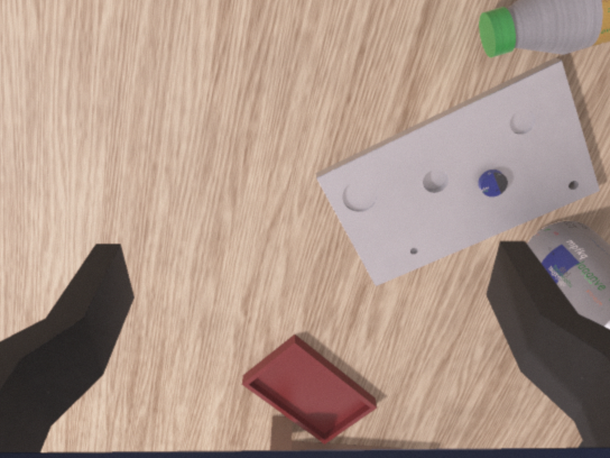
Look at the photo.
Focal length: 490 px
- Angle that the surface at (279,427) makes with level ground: 90°
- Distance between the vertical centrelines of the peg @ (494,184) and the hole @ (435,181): 4.4 cm
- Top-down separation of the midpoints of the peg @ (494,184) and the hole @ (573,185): 6.6 cm
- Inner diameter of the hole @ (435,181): 2.0 cm
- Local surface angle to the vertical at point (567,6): 60°
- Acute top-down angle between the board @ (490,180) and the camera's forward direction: 64°
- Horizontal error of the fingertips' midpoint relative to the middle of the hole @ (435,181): 12.4 cm
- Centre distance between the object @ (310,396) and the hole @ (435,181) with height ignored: 24.6 cm
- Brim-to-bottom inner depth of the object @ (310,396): 0.8 cm
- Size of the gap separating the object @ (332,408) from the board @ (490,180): 9.3 cm
